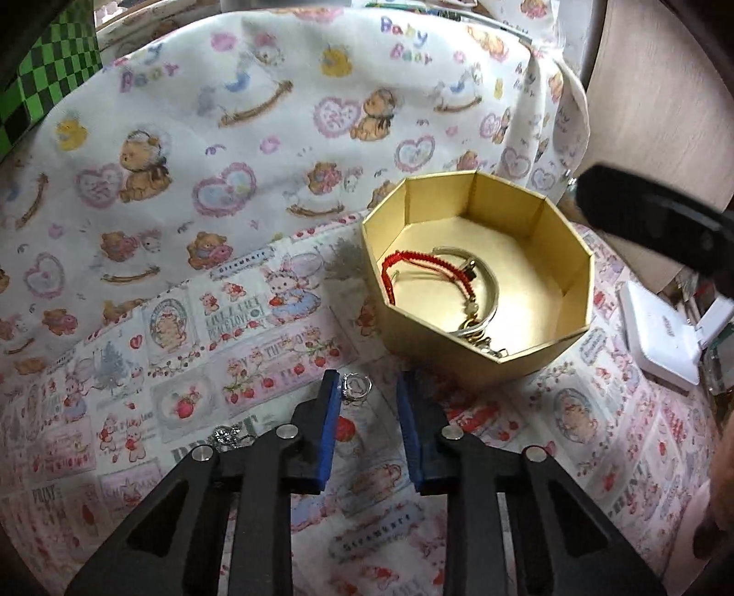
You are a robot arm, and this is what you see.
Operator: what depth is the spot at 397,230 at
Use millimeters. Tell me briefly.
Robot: The spot at 397,230 sits about 176 mm away.
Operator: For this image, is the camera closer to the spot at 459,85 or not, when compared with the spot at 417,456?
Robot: no
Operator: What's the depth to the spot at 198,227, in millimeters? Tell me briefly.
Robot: Its depth is about 136 mm.
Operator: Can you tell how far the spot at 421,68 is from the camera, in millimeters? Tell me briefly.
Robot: 115 mm, roughly.
